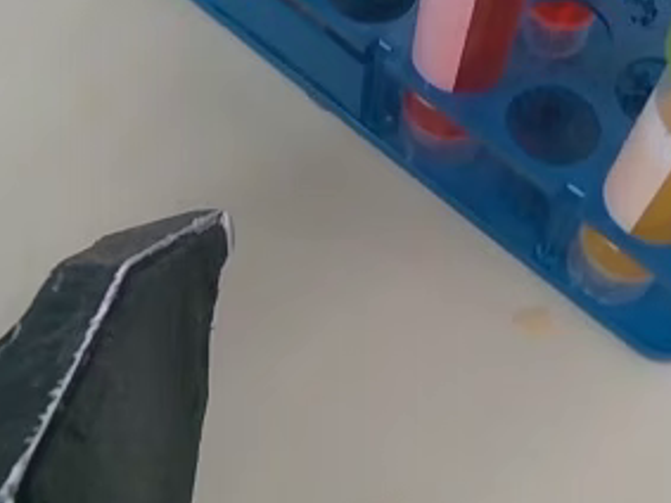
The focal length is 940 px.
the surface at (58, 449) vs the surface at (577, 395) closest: The surface at (58, 449).
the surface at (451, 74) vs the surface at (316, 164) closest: The surface at (451, 74).
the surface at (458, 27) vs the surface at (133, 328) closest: The surface at (133, 328).
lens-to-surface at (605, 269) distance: 26.5cm.
